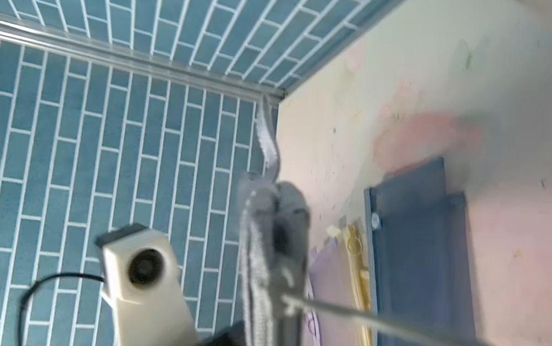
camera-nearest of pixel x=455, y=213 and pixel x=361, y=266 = pixel x=455, y=213
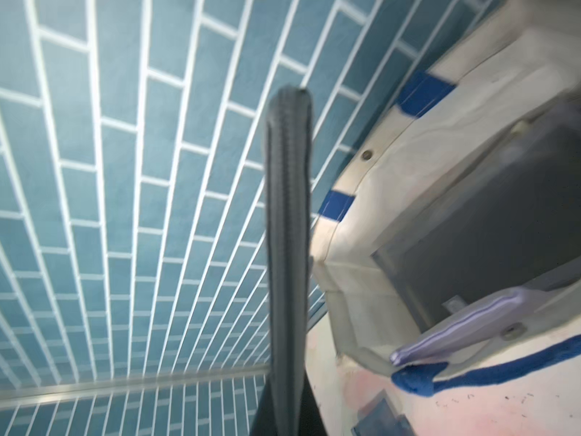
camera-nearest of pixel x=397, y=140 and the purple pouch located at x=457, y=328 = the purple pouch located at x=457, y=328
